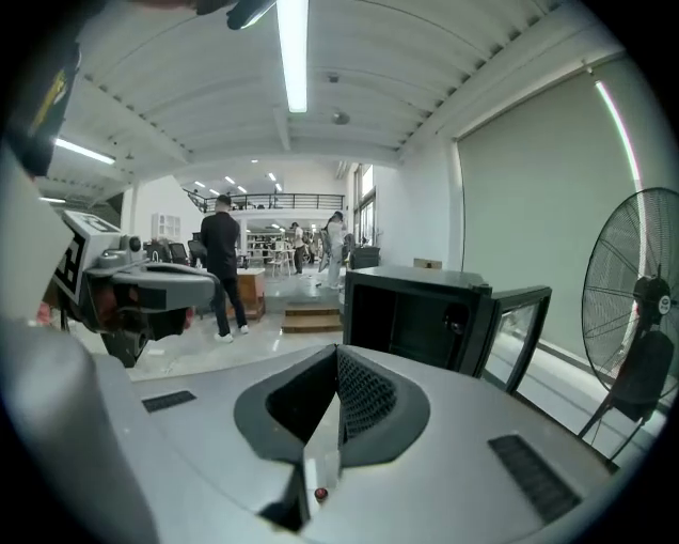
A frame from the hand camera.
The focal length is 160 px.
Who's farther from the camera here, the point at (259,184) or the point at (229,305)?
The point at (259,184).
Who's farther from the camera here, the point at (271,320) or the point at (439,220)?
The point at (271,320).
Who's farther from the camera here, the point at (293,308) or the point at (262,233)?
The point at (262,233).
